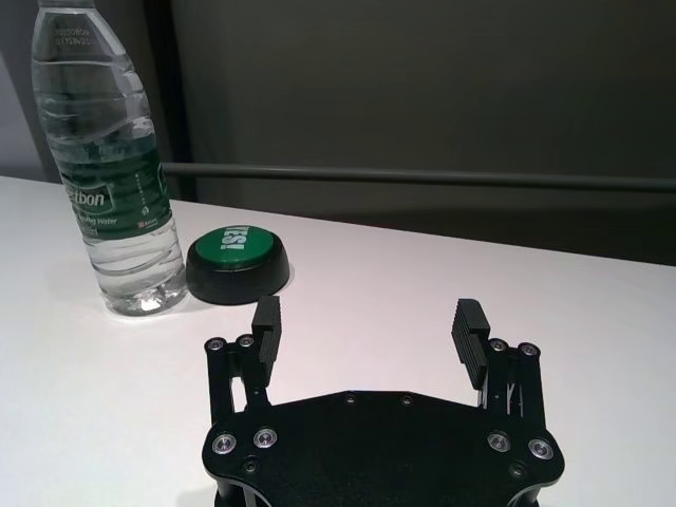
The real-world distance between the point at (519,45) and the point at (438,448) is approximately 84.5 centimetres.
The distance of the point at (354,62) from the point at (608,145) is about 52.6 centimetres.
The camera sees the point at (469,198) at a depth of 92.1 centimetres.
